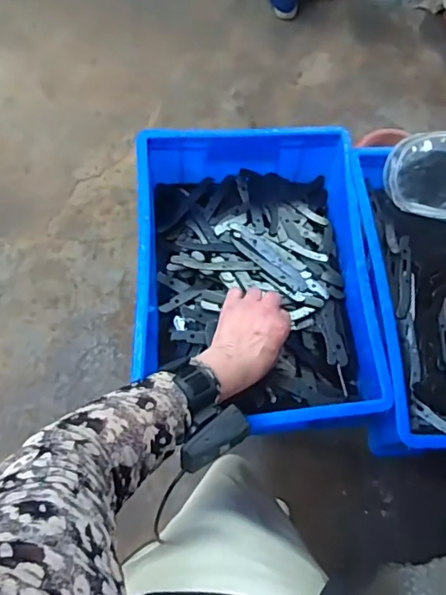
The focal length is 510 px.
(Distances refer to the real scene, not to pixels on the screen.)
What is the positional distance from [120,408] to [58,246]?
116.9 cm

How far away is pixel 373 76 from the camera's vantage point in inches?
66.12

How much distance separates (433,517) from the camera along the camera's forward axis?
125.1 centimetres

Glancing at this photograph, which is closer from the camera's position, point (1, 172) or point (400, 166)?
point (400, 166)

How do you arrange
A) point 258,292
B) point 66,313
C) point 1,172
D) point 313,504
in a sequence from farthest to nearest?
1. point 1,172
2. point 66,313
3. point 313,504
4. point 258,292

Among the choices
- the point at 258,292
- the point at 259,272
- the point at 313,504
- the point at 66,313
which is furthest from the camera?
the point at 66,313

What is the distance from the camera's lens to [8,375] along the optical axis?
4.532ft

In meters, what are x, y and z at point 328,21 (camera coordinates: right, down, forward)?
(0.367, -0.956, 1.746)

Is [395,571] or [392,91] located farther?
[392,91]

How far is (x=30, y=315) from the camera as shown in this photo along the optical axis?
4.667ft

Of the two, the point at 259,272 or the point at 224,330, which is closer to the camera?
the point at 224,330

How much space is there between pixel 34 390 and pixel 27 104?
2.861 feet

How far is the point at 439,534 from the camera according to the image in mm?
1243

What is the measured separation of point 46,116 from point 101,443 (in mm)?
1465

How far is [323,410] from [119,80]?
4.590ft

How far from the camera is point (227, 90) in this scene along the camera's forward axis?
5.326 feet

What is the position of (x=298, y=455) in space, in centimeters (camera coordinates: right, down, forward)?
(19.2, 39.5, 128.2)

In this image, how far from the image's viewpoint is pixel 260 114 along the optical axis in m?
1.606

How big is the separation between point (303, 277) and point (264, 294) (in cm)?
10.2

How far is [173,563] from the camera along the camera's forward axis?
44.7 centimetres

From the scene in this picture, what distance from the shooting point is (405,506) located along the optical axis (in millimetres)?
1264

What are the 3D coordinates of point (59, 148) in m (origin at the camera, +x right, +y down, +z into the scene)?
(-0.500, -0.459, 1.619)

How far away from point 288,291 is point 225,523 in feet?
0.965
